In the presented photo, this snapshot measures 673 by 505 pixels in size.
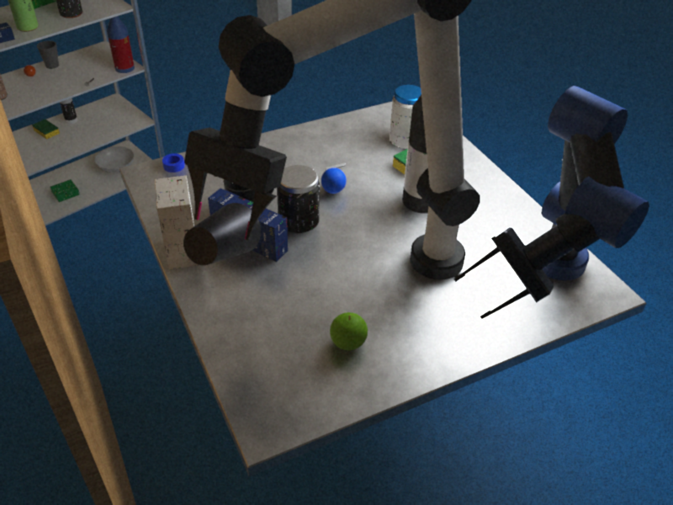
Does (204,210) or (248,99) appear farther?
(204,210)

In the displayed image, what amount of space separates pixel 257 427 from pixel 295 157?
739 millimetres

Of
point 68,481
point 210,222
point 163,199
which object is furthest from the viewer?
point 68,481

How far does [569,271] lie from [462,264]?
0.678ft

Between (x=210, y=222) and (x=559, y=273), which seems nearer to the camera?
(x=210, y=222)

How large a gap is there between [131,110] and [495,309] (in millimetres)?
1981

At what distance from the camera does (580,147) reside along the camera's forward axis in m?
1.085

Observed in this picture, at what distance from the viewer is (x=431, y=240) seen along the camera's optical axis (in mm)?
1313

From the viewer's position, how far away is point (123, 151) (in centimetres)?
283.3

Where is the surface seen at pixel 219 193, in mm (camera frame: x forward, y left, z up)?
(1387, 237, 120)

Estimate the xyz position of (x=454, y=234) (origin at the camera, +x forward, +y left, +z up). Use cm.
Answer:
(130.1, -22.3, 3.4)

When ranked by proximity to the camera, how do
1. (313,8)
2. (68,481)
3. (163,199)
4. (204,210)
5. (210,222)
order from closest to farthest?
(313,8)
(210,222)
(163,199)
(204,210)
(68,481)

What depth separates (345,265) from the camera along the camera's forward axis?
1.371m

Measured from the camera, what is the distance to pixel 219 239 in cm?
103.2

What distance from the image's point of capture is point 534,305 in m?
1.303

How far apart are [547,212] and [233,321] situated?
0.621 m

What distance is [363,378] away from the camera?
117.0cm

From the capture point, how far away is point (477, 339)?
1.238 m

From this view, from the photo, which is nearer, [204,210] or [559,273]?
[559,273]

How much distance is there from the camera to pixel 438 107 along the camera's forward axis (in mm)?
1085

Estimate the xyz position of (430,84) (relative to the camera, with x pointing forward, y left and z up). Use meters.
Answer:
(1.058, -0.144, 0.258)

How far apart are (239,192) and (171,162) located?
0.285m

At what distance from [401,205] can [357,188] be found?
11.3cm
